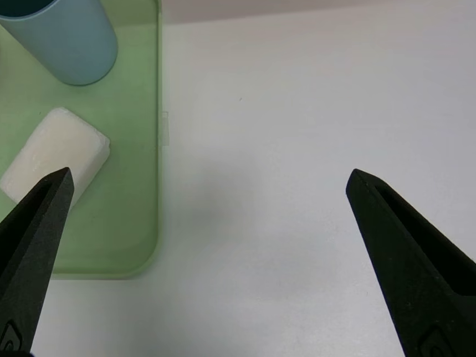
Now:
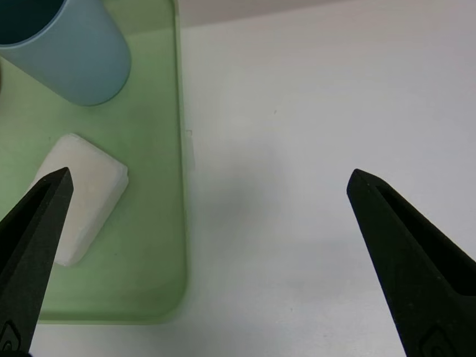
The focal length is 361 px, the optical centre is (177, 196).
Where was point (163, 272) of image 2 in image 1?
[135, 234]
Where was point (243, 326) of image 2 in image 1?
[203, 282]
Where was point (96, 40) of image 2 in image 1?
[88, 24]
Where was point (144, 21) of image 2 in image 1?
[131, 16]
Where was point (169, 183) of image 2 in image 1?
[145, 157]
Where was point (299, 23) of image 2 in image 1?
[264, 27]
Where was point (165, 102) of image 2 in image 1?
[145, 86]
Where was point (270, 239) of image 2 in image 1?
[230, 208]
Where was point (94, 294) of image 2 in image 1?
[72, 252]
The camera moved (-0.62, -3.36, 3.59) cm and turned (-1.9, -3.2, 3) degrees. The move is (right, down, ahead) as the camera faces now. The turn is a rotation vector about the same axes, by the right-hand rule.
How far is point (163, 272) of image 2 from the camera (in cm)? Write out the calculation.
Match in image 1: (135, 234)
Lens distortion: small
Without the rotation = (135, 234) rotated by (1.9, 3.2, -3) degrees = (157, 223)
Shift in y = 223 − 272 = -49 px
Pixels from centre = 223 − 196 = 27 px
Depth = (focal length × move down − pixels from centre × move ahead) / shift = (361 × (-3.36) − 27 × 3.59) / (-49) = (-1212.96 − 96.93) / (-49) = -1309.89 / (-49) = 26.7 cm
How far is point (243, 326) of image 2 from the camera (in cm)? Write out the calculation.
Match in image 1: (203, 282)
Lens distortion: small
Without the rotation = (203, 282) rotated by (1.9, 3.2, -3) degrees = (227, 268)
Shift in y = 268 − 326 = -58 px
Pixels from centre = 268 − 196 = 72 px
Depth = (focal length × move down − pixels from centre × move ahead) / shift = (361 × (-3.36) − 72 × 3.59) / (-58) = (-1212.96 − 258.48) / (-58) = -1471.44 / (-58) = 25.4 cm
